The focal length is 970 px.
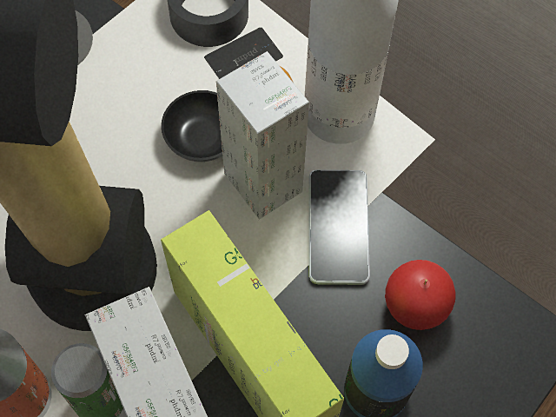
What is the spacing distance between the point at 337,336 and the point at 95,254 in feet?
0.944

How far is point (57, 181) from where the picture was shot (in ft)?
2.582

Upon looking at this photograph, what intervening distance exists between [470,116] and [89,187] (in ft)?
2.840

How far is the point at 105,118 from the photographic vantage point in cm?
118.6

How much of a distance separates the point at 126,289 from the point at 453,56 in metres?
0.718

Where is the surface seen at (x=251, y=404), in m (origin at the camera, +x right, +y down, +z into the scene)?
(-0.028, 0.207, 1.031)

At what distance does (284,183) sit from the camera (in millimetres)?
1091

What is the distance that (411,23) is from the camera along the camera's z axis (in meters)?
1.487

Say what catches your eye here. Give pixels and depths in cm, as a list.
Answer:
- card [241, 52]: 122.7 cm
- can [85, 381]: 91.5 cm

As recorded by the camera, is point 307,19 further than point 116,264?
Yes

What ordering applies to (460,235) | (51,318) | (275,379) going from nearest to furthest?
(275,379)
(51,318)
(460,235)

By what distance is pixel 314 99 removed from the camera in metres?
1.111

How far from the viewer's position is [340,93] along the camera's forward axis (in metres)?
1.070

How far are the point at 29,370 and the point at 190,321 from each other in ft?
0.651

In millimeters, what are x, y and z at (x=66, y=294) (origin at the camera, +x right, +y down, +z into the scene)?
(-229, 94, 1055)

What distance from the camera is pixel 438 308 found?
102.7 cm

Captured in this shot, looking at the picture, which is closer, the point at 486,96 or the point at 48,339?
the point at 48,339

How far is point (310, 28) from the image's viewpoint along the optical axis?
1017 millimetres
